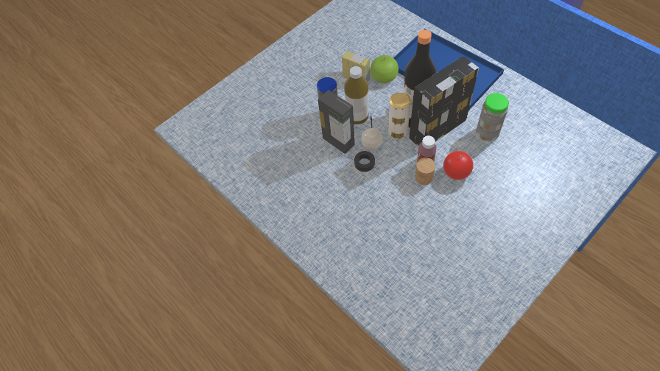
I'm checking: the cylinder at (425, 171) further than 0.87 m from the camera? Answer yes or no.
yes
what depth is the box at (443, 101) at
1.25 m
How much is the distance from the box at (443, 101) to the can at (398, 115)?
0.12 m
